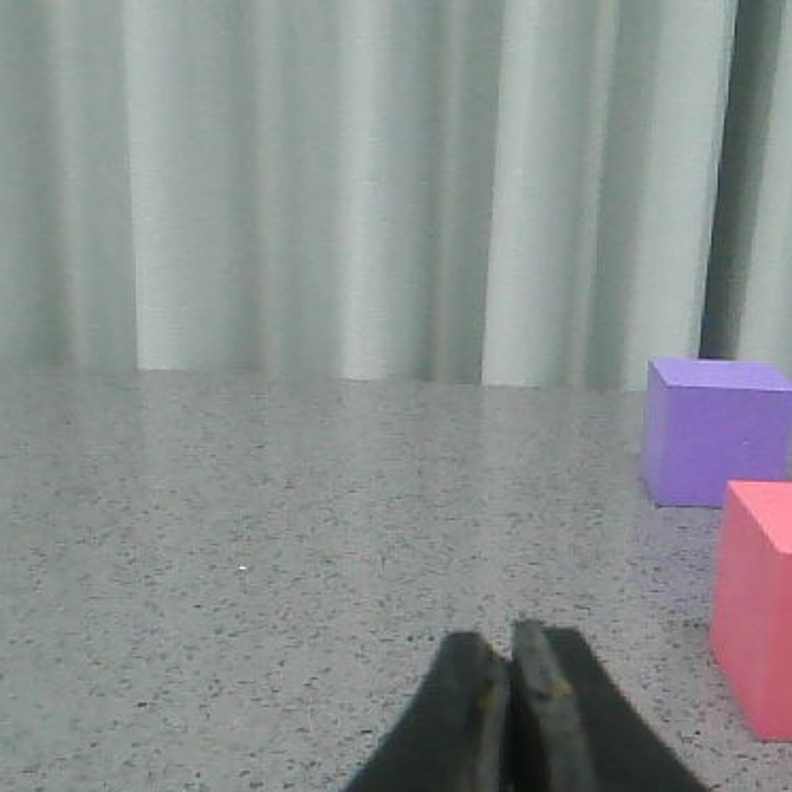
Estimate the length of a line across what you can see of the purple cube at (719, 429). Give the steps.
Physical size ≈ 7.0 cm
Endpoints: (716, 506), (723, 362)
Apparent size = √((723 − 716)² + (506 − 362)²) = 144 px
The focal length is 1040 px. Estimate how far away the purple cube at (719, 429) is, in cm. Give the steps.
Depth = focal length × physical size ÷ apparent size = 1040 × 7.0 ÷ 144 = 50.6 cm
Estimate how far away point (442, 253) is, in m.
0.69
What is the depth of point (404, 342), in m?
0.70
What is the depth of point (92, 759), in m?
0.28
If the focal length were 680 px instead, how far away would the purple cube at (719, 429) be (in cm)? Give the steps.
Depth = focal length × physical size ÷ apparent size = 680 × 7.0 ÷ 144 = 33.1 cm
